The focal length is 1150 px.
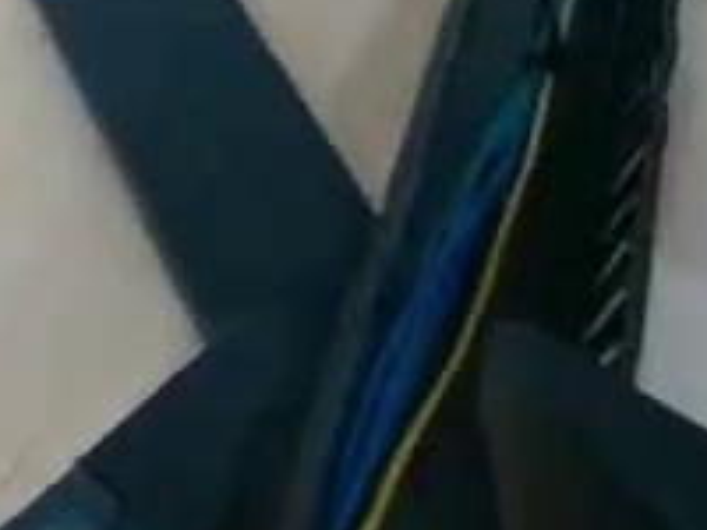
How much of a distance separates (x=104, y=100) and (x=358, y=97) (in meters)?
0.071

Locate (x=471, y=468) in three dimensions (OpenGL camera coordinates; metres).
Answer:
(0.026, -0.045, -0.262)

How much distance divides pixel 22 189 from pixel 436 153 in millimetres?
109

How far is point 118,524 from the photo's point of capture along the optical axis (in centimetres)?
6.7

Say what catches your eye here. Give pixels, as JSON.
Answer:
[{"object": "cables", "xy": [457, 234]}]

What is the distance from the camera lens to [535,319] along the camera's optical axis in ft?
0.934

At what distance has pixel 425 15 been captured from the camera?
342 mm

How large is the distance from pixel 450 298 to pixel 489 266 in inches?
0.57

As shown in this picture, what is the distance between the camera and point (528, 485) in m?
0.093

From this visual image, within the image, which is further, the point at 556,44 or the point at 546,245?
the point at 556,44

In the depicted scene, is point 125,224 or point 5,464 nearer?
point 5,464

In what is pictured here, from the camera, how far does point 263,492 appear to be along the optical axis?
86 millimetres

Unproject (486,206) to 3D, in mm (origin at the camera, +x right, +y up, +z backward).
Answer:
(34, 16, -303)

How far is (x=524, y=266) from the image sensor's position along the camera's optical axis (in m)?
0.294

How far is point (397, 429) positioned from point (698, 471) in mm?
188

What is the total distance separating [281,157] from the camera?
0.985 ft

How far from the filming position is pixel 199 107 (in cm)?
30.4
